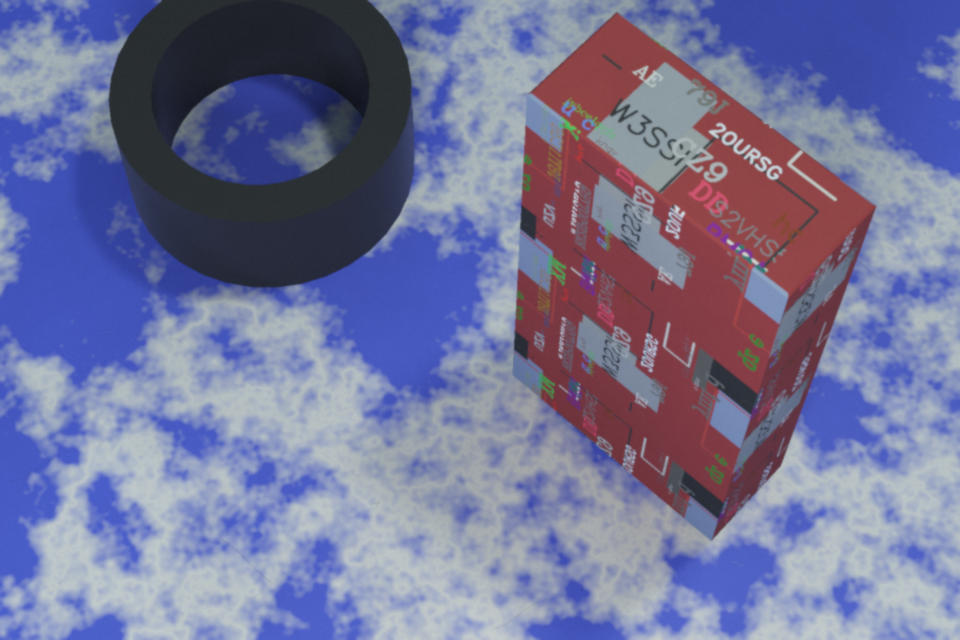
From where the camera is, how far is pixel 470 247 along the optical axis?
2.424 feet

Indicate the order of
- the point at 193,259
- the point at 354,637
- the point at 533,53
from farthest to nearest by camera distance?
the point at 533,53
the point at 193,259
the point at 354,637

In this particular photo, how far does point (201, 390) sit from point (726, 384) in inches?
8.19

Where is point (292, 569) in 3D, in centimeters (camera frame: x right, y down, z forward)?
(-6.3, 8.4, 68.4)

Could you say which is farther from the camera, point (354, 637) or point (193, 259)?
point (193, 259)

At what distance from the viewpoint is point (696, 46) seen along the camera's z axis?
0.778 meters

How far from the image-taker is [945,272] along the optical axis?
73.6 centimetres

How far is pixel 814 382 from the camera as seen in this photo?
0.716m

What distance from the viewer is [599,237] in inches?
22.98

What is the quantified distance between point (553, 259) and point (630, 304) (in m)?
0.032

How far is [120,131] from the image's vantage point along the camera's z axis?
0.703 m

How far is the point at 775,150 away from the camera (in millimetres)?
545

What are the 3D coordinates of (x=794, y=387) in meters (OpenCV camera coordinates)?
(0.096, 0.021, 0.621)

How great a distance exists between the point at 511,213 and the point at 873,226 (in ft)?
0.433

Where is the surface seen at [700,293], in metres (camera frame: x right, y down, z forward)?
(0.061, -0.007, 0.562)

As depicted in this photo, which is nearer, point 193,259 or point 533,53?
point 193,259

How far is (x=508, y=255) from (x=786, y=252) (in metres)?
0.217

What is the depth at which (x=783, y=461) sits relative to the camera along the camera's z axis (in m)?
0.703

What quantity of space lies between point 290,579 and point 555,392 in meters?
0.110

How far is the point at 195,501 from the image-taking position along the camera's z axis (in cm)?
69.5

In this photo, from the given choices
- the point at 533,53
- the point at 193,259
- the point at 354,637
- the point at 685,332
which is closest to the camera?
the point at 685,332

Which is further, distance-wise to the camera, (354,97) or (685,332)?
(354,97)

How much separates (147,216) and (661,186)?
24.9 centimetres
